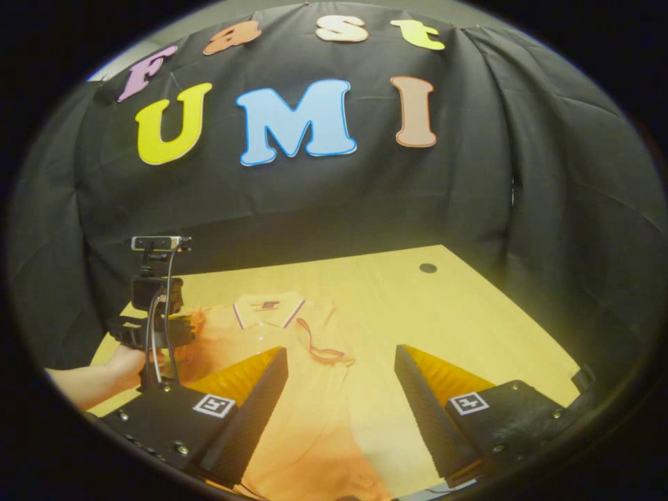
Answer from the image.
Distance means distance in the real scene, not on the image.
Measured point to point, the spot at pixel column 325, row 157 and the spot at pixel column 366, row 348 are 22 inches apart.
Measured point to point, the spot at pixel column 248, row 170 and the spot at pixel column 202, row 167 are 6 inches apart.
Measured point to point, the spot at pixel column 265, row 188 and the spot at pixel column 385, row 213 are 15 inches apart.
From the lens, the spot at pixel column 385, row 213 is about 27 inches away.
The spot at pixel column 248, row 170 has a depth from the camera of 23 inches.
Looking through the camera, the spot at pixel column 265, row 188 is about 24 inches away.
